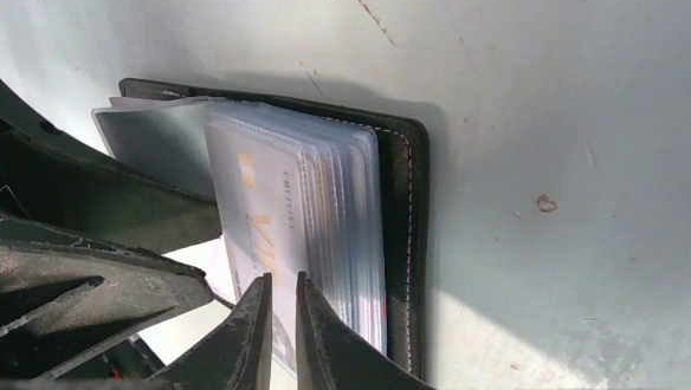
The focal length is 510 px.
[request] Find the distance between the spot at 262,246 and the camera.
A: 16.6 centimeters
B: 10.4 centimeters
[reply] A
[request] Estimate the real-world distance between the spot at 206,12 and the spot at 170,212.
A: 17.7 centimeters
B: 11.3 centimeters
C: 7.1 centimeters
[reply] C
[request] The spot at 659,362 — depth?
A: 6.9 centimeters
B: 10.8 centimeters
C: 4.4 centimeters
[reply] B
[request] From the camera, how far is the spot at 495,64?
A: 11.0 centimeters
B: 5.1 centimeters
C: 7.4 centimeters
[reply] A
[request] I need the actual distance from the spot at 495,64 to the spot at 40,357, not the on-screen one.
A: 5.6 centimeters
B: 9.7 centimeters
C: 16.9 centimeters
D: 29.5 centimeters
[reply] C
[request] Guess how far the spot at 206,12 is from the lens.
A: 3.6 centimeters
B: 6.0 centimeters
C: 10.2 centimeters
D: 17.2 centimeters
[reply] D
